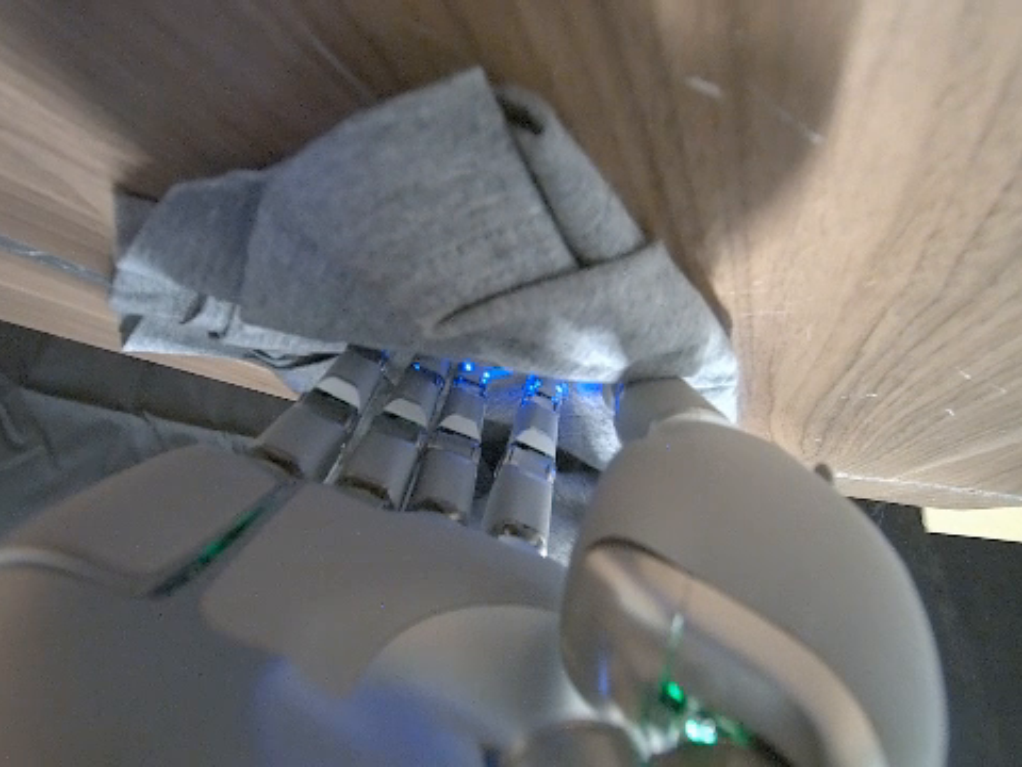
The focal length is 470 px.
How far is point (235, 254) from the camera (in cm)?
11.2
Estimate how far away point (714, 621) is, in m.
0.048
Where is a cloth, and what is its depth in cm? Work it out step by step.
Position in the image: (433, 237)
Opposite edges: (423, 352), (441, 81)
Apparent span = √((441 - 423)² + (352 - 81)²) = 272 px
Physical span ≈ 4.7 cm
Distance from the camera = focal length × physical span / apparent span = 470 × 4.7 / 272 = 8.1 cm
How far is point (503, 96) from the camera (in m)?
0.068
